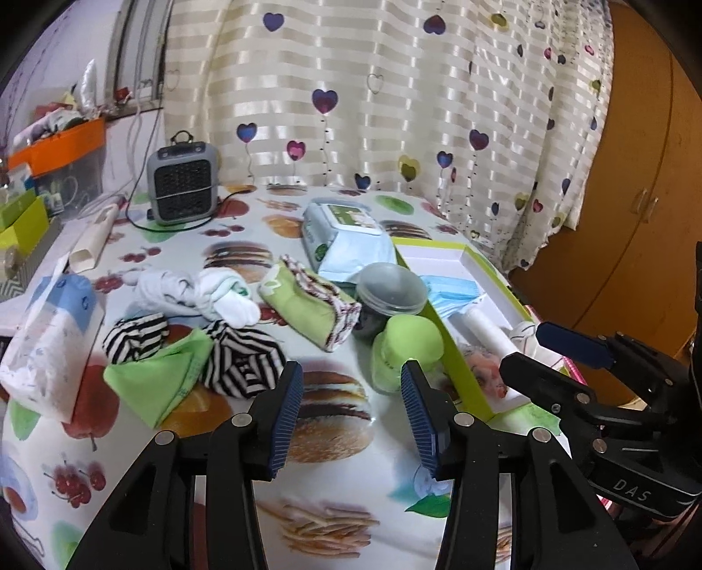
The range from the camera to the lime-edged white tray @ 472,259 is 417 millimeters.
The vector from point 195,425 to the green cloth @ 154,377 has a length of 57 millimeters.
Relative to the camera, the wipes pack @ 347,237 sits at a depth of 298 millimeters.
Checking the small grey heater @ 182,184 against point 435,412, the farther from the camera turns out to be the small grey heater @ 182,184.
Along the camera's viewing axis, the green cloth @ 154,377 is 181 millimeters out.
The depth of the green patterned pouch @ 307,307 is 249 millimeters.
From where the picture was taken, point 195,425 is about 170 millimeters away.
